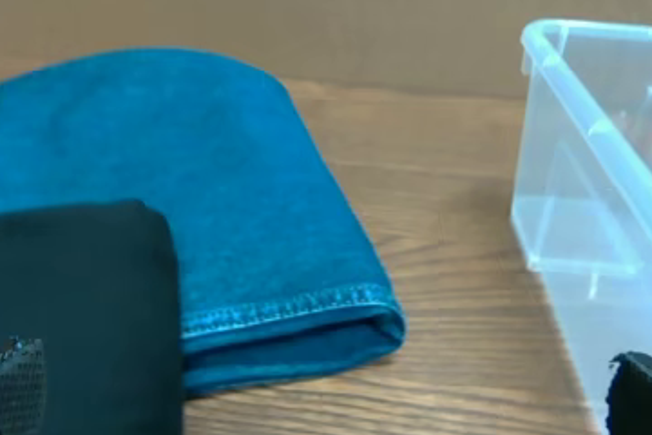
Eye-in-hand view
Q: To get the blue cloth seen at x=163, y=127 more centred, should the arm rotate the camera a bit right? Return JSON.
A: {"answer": "no"}
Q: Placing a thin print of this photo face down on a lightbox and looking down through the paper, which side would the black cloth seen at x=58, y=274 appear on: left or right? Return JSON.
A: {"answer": "right"}
